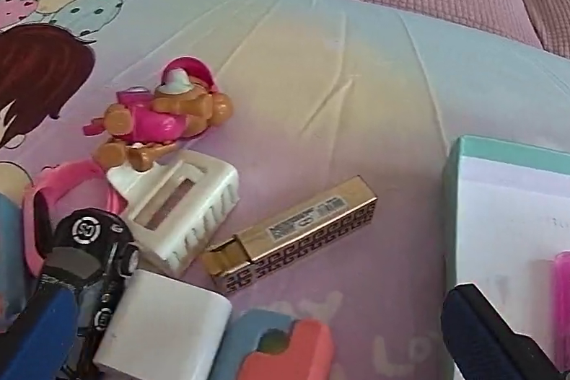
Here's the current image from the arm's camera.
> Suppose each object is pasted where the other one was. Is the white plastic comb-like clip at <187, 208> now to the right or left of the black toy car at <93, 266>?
left
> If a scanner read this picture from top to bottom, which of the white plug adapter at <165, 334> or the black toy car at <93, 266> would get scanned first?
the black toy car
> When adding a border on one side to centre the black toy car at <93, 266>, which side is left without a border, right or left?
right
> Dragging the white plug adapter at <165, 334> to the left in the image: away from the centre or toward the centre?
away from the centre
